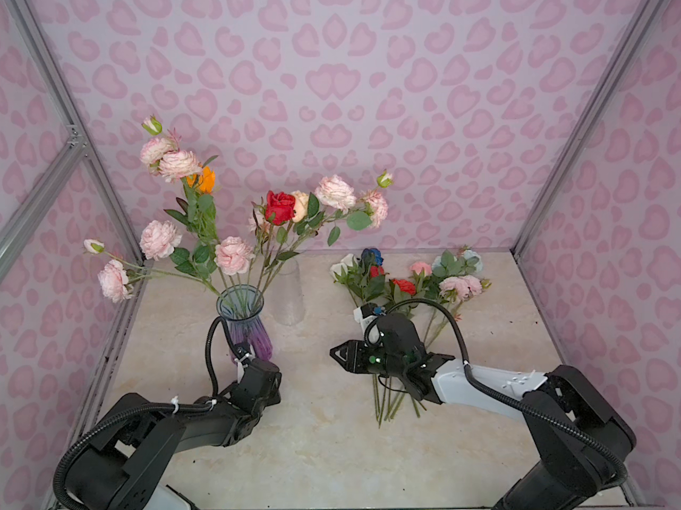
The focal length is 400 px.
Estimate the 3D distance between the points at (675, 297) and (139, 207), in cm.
126.7
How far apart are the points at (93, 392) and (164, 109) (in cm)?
70.9
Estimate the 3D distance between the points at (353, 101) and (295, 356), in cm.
62.9
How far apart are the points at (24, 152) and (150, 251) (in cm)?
36.3
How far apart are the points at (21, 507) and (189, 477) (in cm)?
31.9
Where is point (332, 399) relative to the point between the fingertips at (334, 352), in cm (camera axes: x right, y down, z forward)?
-0.3, 11.6, 3.2
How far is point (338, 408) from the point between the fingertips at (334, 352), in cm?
13.6
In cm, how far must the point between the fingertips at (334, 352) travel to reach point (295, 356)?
14.5
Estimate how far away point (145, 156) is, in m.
0.738
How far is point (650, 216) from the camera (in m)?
0.805
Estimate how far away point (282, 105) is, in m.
0.938
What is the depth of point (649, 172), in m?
0.806
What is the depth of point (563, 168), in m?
1.017
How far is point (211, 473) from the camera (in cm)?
82.9
